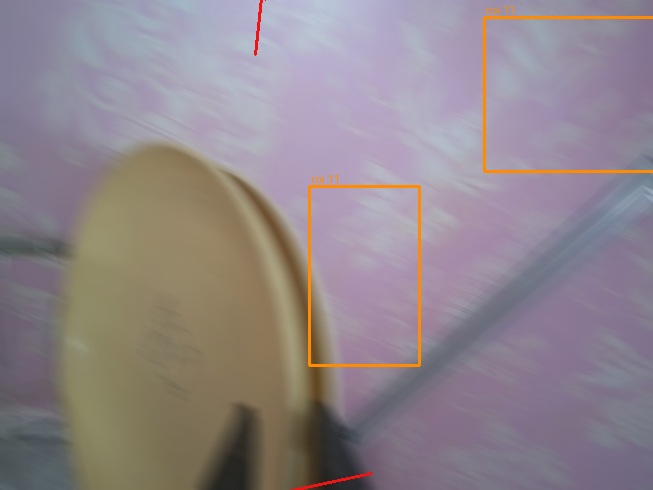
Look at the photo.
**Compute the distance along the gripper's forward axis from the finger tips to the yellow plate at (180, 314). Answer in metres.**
0.057 m

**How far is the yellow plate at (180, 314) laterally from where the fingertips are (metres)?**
0.050 m to the left

